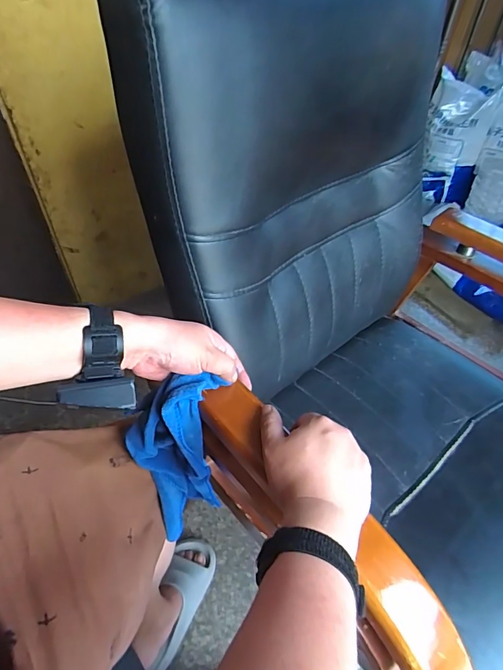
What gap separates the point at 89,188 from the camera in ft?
3.57

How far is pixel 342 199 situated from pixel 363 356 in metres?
0.32

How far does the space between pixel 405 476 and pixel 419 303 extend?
1.09 metres

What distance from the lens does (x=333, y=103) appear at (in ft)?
1.56

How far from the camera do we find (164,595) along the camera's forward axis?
83.1cm

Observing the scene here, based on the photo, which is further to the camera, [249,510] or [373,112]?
[249,510]

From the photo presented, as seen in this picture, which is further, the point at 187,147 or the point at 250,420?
the point at 250,420

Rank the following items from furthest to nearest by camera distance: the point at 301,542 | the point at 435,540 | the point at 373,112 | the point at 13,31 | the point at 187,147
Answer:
the point at 13,31, the point at 435,540, the point at 373,112, the point at 187,147, the point at 301,542

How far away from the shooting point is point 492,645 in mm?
536

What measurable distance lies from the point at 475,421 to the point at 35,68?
1112 mm

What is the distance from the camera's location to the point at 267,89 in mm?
405

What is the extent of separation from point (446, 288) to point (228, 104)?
1480mm

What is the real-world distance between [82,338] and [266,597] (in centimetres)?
25.9

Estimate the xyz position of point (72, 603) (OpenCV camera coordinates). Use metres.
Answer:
(-0.167, 0.250, 0.394)

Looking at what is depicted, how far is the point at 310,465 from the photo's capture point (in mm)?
355

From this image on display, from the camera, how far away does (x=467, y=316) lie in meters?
1.60

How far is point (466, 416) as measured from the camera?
2.442 feet

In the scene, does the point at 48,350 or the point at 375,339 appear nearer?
the point at 48,350

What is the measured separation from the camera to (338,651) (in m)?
0.23

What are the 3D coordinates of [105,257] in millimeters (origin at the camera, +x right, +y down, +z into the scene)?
(-427, -228, 1237)

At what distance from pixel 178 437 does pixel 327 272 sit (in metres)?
0.34

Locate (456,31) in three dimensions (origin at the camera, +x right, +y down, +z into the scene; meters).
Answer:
(0.838, -1.243, 1.730)

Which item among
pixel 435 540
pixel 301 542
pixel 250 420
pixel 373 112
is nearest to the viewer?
pixel 301 542
